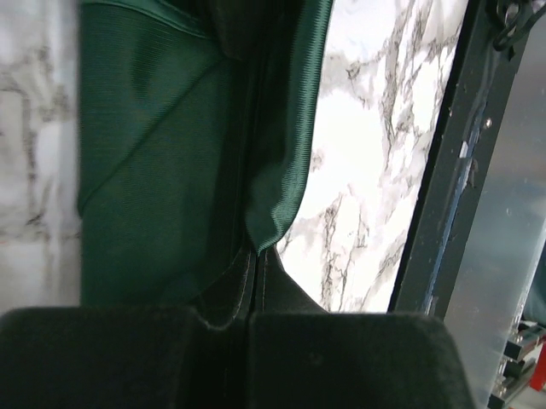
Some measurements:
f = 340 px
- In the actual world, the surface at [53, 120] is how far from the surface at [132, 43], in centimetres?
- Approximately 3.8 cm.
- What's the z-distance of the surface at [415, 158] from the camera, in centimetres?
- Approximately 27.8 cm.
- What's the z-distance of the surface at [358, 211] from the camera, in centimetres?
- Approximately 24.1 cm.
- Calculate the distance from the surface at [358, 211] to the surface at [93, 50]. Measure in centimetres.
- Approximately 18.6 cm.
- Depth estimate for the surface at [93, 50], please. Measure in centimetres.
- Approximately 11.3 cm.
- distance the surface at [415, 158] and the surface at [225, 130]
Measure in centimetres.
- Approximately 19.1 cm.
